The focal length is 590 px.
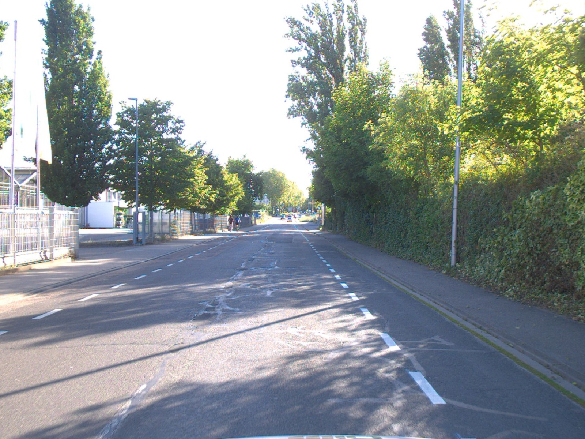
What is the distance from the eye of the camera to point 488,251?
44.6ft

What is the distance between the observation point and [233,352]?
674cm

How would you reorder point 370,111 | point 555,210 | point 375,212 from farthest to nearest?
1. point 375,212
2. point 370,111
3. point 555,210

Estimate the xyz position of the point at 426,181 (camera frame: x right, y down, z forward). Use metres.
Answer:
(4.68, -1.27, 20.53)

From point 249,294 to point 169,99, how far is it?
83.6ft

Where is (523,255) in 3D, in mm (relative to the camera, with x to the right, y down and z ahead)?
(4433, 650, 11239)

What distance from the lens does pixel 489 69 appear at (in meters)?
12.2

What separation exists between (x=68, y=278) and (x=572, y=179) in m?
11.7

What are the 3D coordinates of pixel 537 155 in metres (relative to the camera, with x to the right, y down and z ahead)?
(4.70, -1.17, 11.24)

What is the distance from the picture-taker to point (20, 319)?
8970 mm

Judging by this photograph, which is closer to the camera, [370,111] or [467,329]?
[467,329]

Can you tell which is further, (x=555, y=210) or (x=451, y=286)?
(x=451, y=286)

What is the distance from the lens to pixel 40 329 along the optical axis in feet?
26.9

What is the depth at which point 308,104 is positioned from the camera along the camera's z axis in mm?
74622

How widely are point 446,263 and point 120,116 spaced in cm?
2515

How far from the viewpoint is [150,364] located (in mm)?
6243

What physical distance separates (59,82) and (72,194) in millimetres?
5455

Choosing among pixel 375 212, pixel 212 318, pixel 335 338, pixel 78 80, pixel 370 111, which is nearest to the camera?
pixel 335 338

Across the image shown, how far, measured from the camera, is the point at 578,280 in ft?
29.8

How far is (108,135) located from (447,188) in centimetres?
2005

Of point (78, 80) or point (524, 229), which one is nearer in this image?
point (524, 229)

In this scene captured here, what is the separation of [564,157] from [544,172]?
0.87 meters

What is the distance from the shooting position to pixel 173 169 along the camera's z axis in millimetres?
35110
